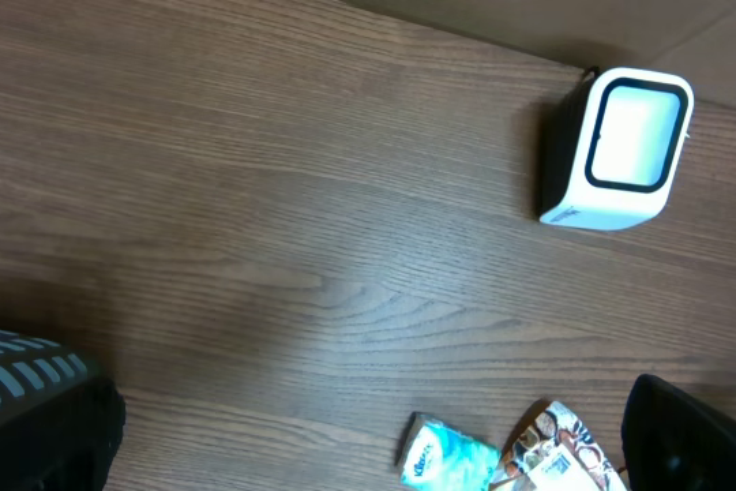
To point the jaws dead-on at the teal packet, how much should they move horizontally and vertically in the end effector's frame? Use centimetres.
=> right 8.1 cm, down 24.3 cm
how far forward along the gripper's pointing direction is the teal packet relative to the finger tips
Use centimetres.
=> about 17.4 cm
